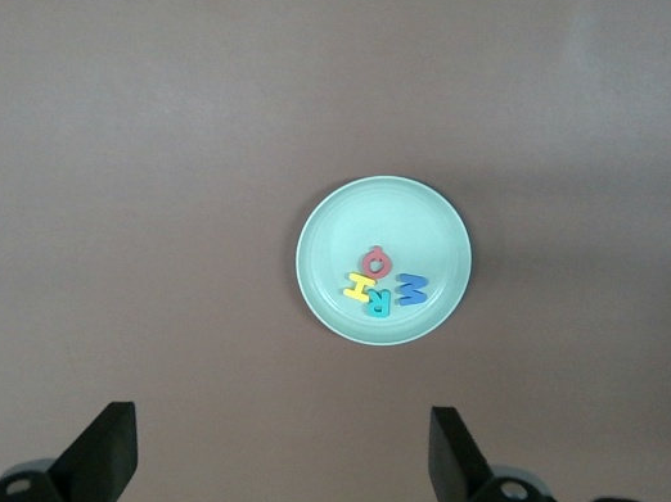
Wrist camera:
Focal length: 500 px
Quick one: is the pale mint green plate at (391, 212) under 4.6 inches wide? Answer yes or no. no
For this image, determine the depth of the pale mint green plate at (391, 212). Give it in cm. 58.0 centimeters
